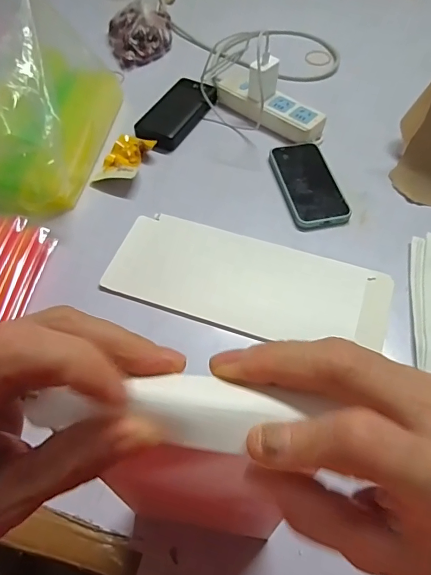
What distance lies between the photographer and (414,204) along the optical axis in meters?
0.600

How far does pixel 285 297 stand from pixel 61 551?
35.6cm

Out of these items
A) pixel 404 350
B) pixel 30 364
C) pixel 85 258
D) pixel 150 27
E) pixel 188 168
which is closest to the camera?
pixel 30 364

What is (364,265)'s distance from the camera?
0.549m

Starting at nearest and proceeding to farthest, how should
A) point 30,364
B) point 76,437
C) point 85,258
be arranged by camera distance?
point 30,364 < point 76,437 < point 85,258

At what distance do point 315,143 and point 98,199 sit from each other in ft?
1.136

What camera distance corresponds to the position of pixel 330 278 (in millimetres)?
527

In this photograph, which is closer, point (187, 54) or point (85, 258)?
point (85, 258)

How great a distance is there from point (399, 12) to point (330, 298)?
73.5 centimetres

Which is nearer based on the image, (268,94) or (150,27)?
(268,94)

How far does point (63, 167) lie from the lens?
0.546m

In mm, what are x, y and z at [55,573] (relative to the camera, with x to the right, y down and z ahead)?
(-372, 665, 958)

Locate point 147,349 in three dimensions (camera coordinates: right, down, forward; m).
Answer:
(-0.026, 0.023, 0.158)

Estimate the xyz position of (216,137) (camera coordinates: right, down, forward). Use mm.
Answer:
(1, -244, 692)

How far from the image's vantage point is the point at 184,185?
65.0cm

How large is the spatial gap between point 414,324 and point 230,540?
0.307 meters

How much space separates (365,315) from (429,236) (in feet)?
0.495

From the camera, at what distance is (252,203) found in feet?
2.100

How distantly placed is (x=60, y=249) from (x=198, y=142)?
287 mm

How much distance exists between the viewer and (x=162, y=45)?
82.0cm

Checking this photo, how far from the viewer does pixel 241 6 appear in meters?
0.955

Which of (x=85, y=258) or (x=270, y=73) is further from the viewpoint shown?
(x=270, y=73)

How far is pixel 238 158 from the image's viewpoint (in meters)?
0.677
